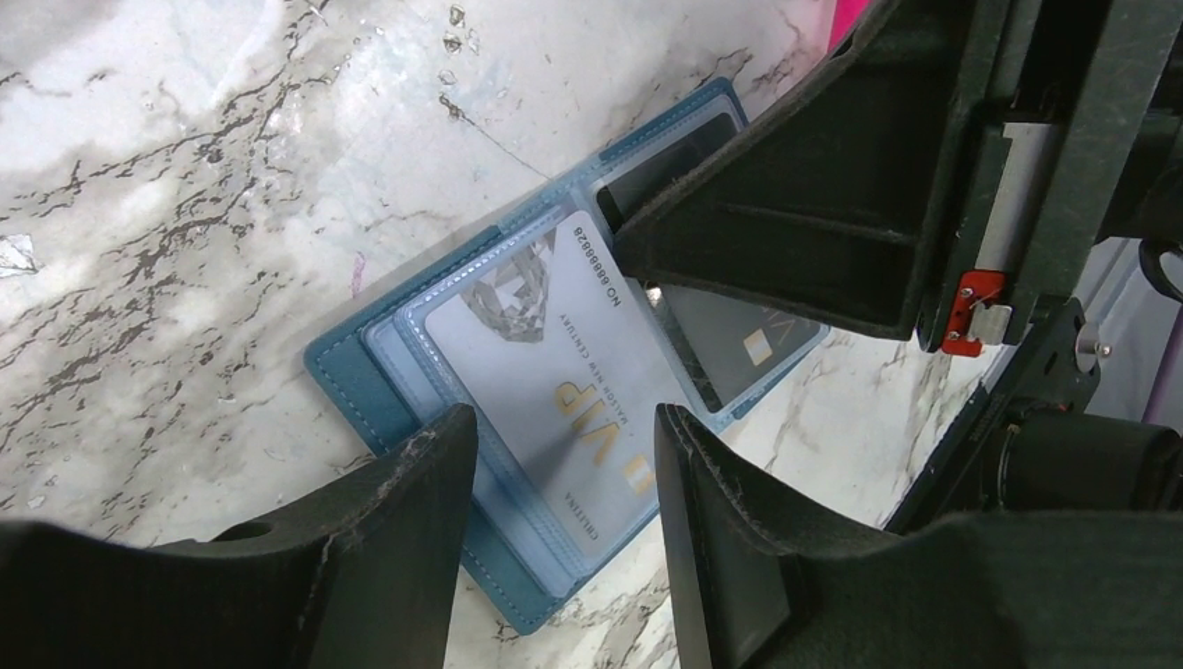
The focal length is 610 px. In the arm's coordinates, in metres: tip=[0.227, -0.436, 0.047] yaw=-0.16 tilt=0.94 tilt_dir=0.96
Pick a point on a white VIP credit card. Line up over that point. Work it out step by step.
White VIP credit card: pixel (544, 340)
Going straight down, the gripper lands at: (534, 406)
Offset right in the image ≈ 0.002 m
Offset up in the image ≈ 0.019 m
Image right, in the arm's axes = (cos(yaw), sin(yaw)) = (cos(-0.16), sin(-0.16)) = (0.987, -0.159)
Image up, in the arm's axes = (-sin(yaw), cos(yaw)) = (0.159, 0.987)
Move = offset right × image right + offset up × image up = 0.002 × (0.987, -0.159) + 0.019 × (0.159, 0.987) = (0.005, 0.018) m
Target = tip + move = (0.227, -0.436) + (0.005, 0.018) = (0.232, -0.418) m
Length of the move = √(0.005² + 0.018²) = 0.019 m
Lined up already (within 0.02 m)? 0.019 < 0.02, so yes
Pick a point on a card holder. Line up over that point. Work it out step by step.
Card holder: pixel (720, 344)
Going straight down, the gripper lands at: (534, 406)
Offset right in the image ≈ 0.067 m
Offset up in the image ≈ 0.015 m
Image right, in the arm's axes = (cos(yaw), sin(yaw)) = (cos(-0.16), sin(-0.16)) = (0.987, -0.159)
Image up, in the arm's axes = (-sin(yaw), cos(yaw)) = (0.159, 0.987)
Move = offset right × image right + offset up × image up = 0.067 × (0.987, -0.159) + 0.015 × (0.159, 0.987) = (0.069, 0.004) m
Target = tip + move = (0.227, -0.436) + (0.069, 0.004) = (0.296, -0.432) m
Length of the move = √(0.069² + 0.004²) = 0.069 m
Lined up already (within 0.02 m)? 0.069 ≥ 0.02, so no
